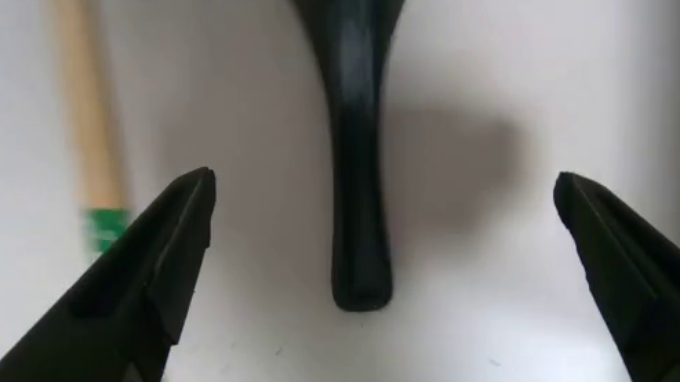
point (220, 338) z distance from camera: 179mm
the black spoon at pixel (360, 155) distance from lens: 165mm
camera range to point (603, 122): 173mm
the black spoon at pixel (360, 155) distance from point (384, 77): 30mm
distance camera to point (10, 141): 173mm
